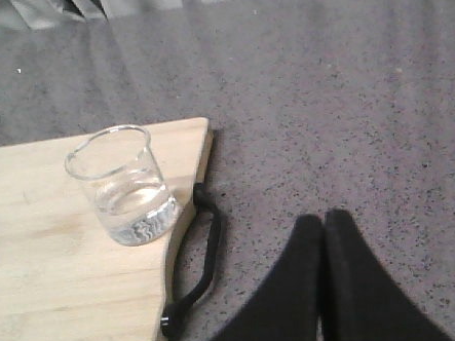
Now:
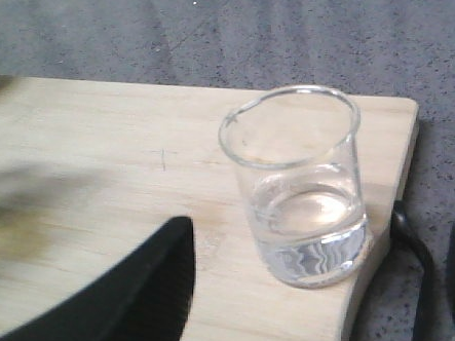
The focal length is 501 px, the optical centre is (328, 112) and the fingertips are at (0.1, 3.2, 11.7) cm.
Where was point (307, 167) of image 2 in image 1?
[125, 173]
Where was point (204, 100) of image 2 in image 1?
[48, 149]
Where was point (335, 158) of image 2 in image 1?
[142, 164]
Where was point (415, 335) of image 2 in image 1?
[208, 250]
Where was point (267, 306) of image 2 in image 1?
[119, 261]
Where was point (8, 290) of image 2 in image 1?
out of view
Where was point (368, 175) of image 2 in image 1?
[176, 171]
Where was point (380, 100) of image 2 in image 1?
[182, 122]
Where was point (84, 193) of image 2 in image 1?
out of view
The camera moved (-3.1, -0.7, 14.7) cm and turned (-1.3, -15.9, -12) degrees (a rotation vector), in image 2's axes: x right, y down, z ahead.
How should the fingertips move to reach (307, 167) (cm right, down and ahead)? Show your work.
In image 1: (125, 173)
Lens distortion: small
Corrected for the turn = (125, 173) rotated by (1.3, 15.9, 12) degrees = (267, 131)
Parallax in x = 267 - 307 = -40 px
Pixels from centre = 267 - 328 = -61 px
Depth = (focal length * move right - pixels from centre * move ahead) / parallax = (501 * (-3.1) - (-61) * 14.7) / (-40) = (-1553.1 - (-896.7)) / (-40) = -656.4 / (-40) = 16.4 cm
Right of the camera = (x - centre x) * depth / focal length = (307 - 328) * 16.4 / 501 = -0.7 cm
Down from the camera = (y - centre y) * depth / focal length = (167 - 112) * 16.4 / 501 = 1.8 cm
Offset = (right, down, depth) - fingertips = (-0.7, 1.8, 16.4) - (0.1, 3.2, 11.7) = (-0.8, -1.4, 4.7) cm
Between the fingers? no
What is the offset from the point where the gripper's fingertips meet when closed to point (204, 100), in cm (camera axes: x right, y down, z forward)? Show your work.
In image 1: (48, 149)
Lens distortion: small
Corrected for the turn = (48, 149) rotated by (1.3, 15.9, 12) degrees = (209, 95)
Parallax in x = 209 - 204 = 5 px, too small to triangulate
Depth: about 31.1 cm
Right of the camera = (x - centre x) * depth / focal length = (204 - 328) * 31.1 / 501 = -7.7 cm
Down from the camera = (y - centre y) * depth / focal length = (100 - 112) * 31.1 / 501 = -0.7 cm
Offset = (right, down, depth) - fingertips = (-7.7, -0.7, 31.1) - (0.1, 3.2, 11.7) = (-7.8, -3.9, 19.4) cm
Between the fingers? no
